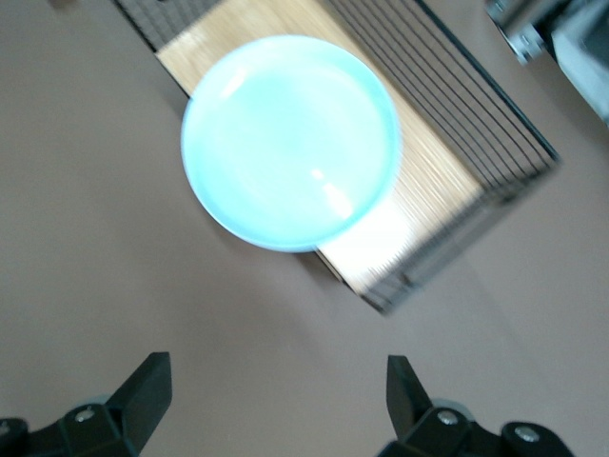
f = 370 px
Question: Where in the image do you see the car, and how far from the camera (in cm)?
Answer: I can't tell, because I don't see any car.

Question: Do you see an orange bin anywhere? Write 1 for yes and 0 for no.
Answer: 0

